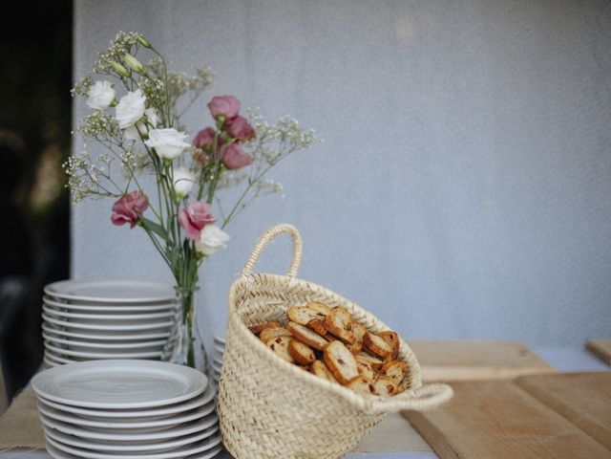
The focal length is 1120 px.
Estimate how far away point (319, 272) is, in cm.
231.6
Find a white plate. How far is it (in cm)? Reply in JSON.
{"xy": [132, 436], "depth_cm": 147.5}
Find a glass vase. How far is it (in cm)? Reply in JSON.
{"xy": [187, 334], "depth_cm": 172.7}
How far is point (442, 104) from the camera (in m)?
2.330
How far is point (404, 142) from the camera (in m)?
2.320
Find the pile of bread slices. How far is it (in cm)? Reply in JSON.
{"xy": [337, 348], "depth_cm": 147.4}
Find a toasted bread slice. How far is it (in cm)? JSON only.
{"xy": [341, 361], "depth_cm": 145.9}
